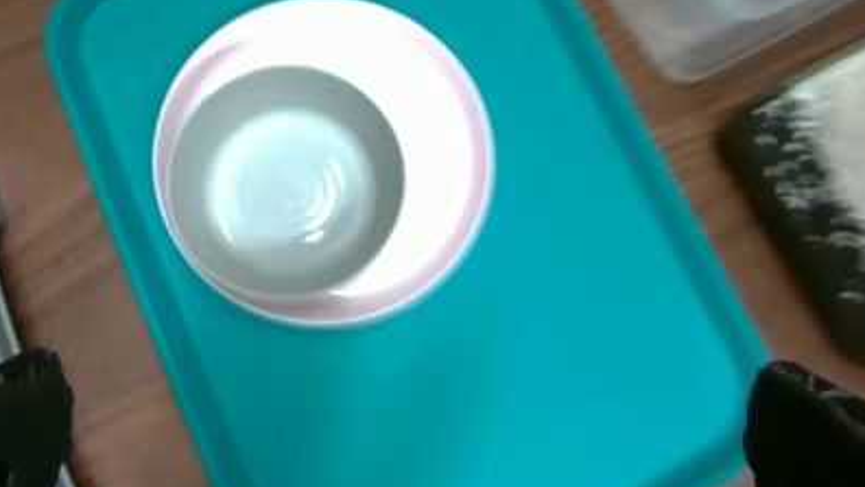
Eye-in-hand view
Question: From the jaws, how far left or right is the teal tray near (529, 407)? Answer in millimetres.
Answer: 65 mm to the right

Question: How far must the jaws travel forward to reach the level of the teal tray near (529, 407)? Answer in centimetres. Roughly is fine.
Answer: 22 cm

